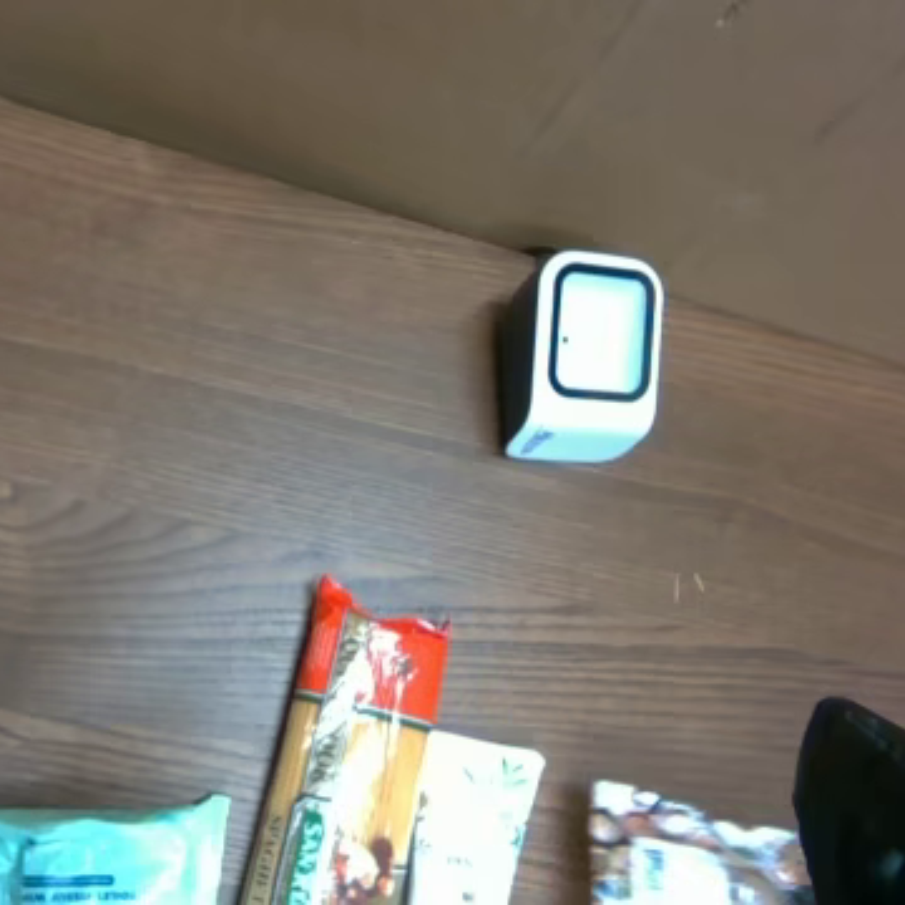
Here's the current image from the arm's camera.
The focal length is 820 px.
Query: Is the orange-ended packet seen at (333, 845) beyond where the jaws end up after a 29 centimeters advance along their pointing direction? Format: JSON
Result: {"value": false}
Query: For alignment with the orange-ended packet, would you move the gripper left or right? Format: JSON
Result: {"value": "left"}
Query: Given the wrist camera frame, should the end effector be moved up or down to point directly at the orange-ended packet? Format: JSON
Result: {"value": "down"}
